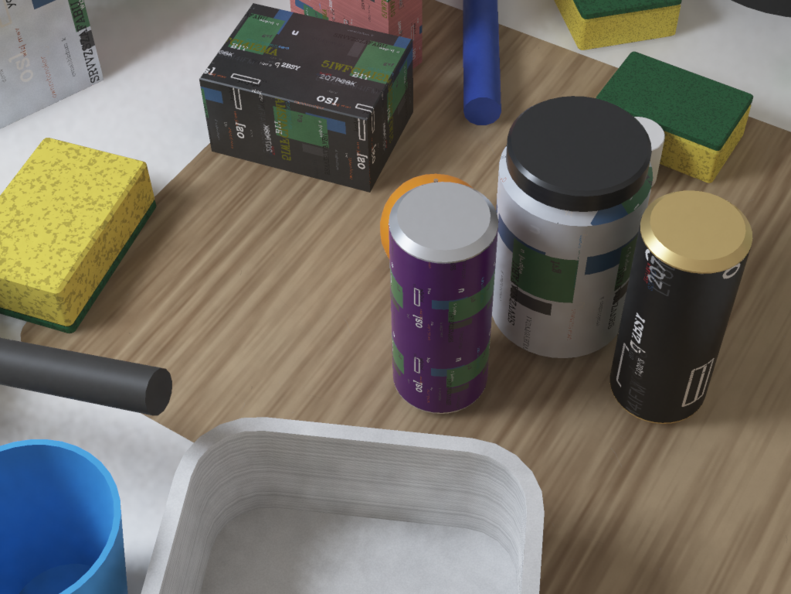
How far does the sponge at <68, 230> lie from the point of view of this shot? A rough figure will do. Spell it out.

Seven hundred thirty-one millimetres

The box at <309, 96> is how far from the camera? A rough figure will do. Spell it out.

Seven hundred sixty-seven millimetres

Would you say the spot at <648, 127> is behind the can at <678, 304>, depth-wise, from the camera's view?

Yep

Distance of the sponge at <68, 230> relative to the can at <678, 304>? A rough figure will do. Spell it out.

Three hundred fifty-three millimetres

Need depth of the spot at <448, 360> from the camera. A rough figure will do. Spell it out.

Six hundred fifty-one millimetres

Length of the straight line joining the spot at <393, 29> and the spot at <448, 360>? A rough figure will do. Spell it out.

Two hundred seventy-eight millimetres

